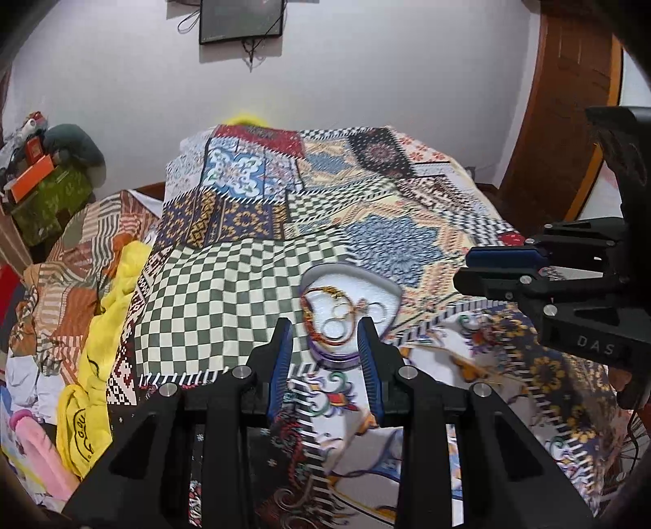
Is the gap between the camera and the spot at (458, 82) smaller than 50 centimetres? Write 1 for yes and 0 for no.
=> 0
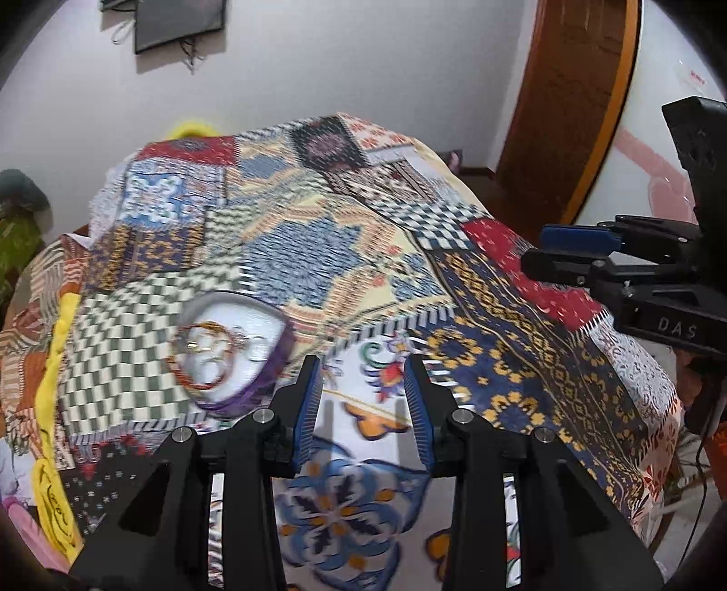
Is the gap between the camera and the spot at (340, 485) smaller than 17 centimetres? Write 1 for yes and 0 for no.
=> 1
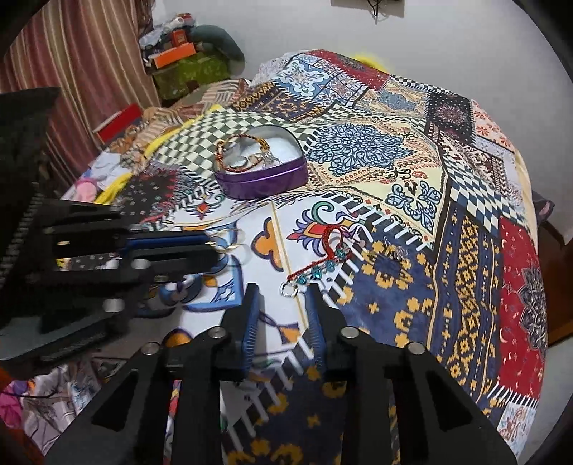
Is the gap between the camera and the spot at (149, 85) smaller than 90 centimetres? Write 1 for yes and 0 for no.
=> 0
